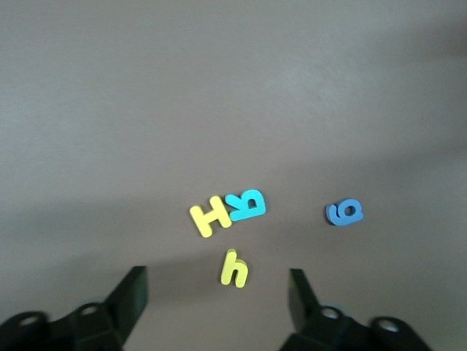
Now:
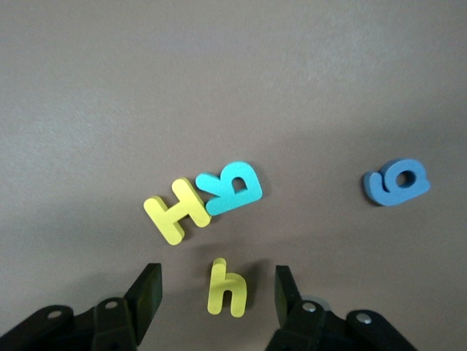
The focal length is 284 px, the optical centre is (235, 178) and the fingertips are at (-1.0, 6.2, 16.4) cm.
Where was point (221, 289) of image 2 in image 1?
[231, 269]
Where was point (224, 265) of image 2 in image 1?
[235, 253]
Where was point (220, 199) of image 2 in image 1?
[239, 211]
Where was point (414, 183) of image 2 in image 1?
[354, 214]
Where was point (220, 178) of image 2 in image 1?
[240, 198]
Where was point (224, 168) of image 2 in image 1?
[243, 192]
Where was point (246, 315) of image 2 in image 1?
[245, 287]
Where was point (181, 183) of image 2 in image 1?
[216, 198]
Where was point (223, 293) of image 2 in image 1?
[232, 271]
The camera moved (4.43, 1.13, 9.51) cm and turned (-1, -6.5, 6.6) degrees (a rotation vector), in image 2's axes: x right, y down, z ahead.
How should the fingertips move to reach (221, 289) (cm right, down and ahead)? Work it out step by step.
In image 1: (231, 269)
Lens distortion: small
Without the rotation = (231, 269) rotated by (1, 6.5, -6.6) degrees = (273, 262)
Shift in x = 273 - 221 = 52 px
Pixels from centre = 273 - 235 = 38 px
Depth = (focal length * move right - pixels from centre * move ahead) / shift = (284 * 4.43 - 38 * 9.51) / 52 = (1258.12 - 361.38) / 52 = 896.74 / 52 = 17.2 cm
Right of the camera = (x - centre x) * depth / focal length = (221 - 235) * 17.2 / 284 = -0.8 cm
Down from the camera = (y - centre y) * depth / focal length = (289 - 178) * 17.2 / 284 = 6.7 cm
Offset = (right, down, depth) - fingertips = (-0.8, 6.7, 17.2) - (-1.0, 6.2, 16.4) = (0.2, 0.5, 0.8) cm
Between the fingers? maybe
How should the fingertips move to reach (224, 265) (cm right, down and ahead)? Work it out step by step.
In image 1: (235, 253)
Lens distortion: small
Without the rotation = (235, 253) rotated by (1, 6.5, -6.6) degrees = (276, 246)
Shift in x = 276 - 224 = 52 px
Pixels from centre = 276 - 235 = 41 px
Depth = (focal length * move right - pixels from centre * move ahead) / shift = (284 * 4.43 - 41 * 9.51) / 52 = (1258.12 - 389.91) / 52 = 868.21 / 52 = 16.7 cm
Right of the camera = (x - centre x) * depth / focal length = (224 - 235) * 16.7 / 284 = -0.6 cm
Down from the camera = (y - centre y) * depth / focal length = (265 - 178) * 16.7 / 284 = 5.1 cm
Offset = (right, down, depth) - fingertips = (-0.6, 5.1, 16.7) - (-1.0, 6.2, 16.4) = (0.4, -1.1, 0.3) cm
Between the fingers? maybe
